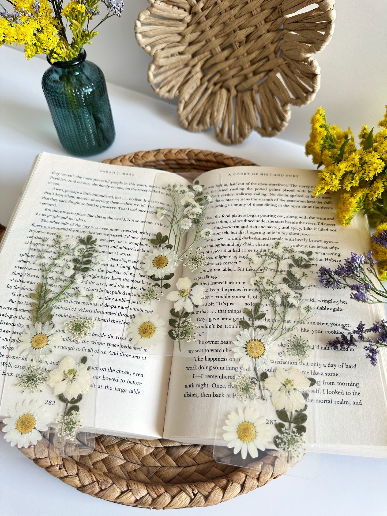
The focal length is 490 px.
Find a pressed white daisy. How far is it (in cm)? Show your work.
Position in the image: (246, 432)
Opposite edges: (240, 409), (253, 458)
Size in the image = √((253 − 240)² + (458 − 409)²) = 51 px
Real size ≈ 3.3 cm
Depth = focal length × real size / size in the image = 490 × 3.3 / 51 = 31.7 cm
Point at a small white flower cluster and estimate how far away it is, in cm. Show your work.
Position in the image: (32, 378)
Opposite edges: (15, 386), (46, 369)
Size in the image = √((46 − 15)² + (386 − 369)²) = 35 px
Real size ≈ 2.4 cm
Depth = focal length × real size / size in the image = 490 × 2.4 / 35 = 33.6 cm
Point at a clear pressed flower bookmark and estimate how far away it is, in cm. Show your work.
Position in the image: (171, 273)
Opposite edges: (163, 355), (182, 178)
Size in the image = √((182 − 163)² + (355 − 178)²) = 178 px
Real size ≈ 13.5 cm
Depth = focal length × real size / size in the image = 490 × 13.5 / 178 = 37.2 cm
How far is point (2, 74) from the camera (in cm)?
53.9
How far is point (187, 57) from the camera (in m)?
0.461
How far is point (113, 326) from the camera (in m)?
0.355
